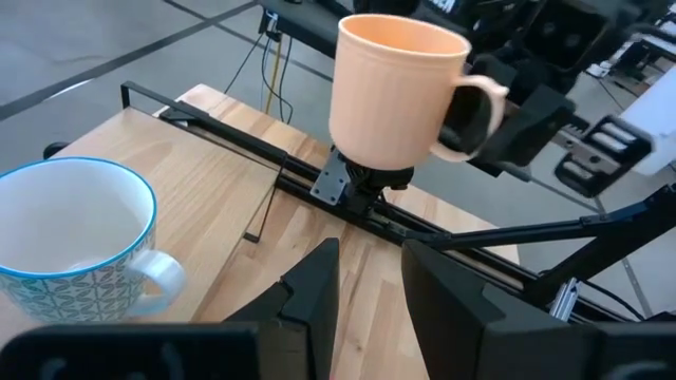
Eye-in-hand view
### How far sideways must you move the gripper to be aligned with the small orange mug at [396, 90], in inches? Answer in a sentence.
Measured left/right from the fingertips, the small orange mug at [396, 90] sits 0.9 inches to the right.

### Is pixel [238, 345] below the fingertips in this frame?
Yes.

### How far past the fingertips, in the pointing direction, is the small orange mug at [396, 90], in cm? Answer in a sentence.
Depth-wise, along the approach, the small orange mug at [396, 90] lies in front of the fingers by 11.7 centimetres.

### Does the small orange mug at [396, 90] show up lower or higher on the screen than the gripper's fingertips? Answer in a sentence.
The small orange mug at [396, 90] is higher in the camera image.

